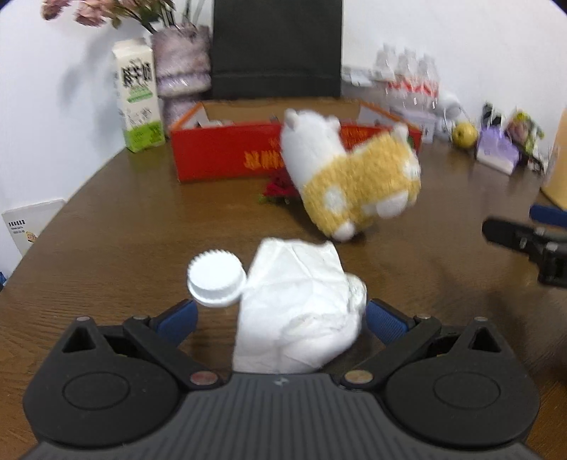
**Suppose the gripper picks items starting from the bottom of the frame and working up. Which of the small red flower located at 280,187 or the white ribbed bottle cap located at 216,279 does it pick first?**
The white ribbed bottle cap

**If you index the photo as a matrix with rows counted from the top, does the crumpled white tissue sit in a later row than the small red flower located at 280,187?**
Yes

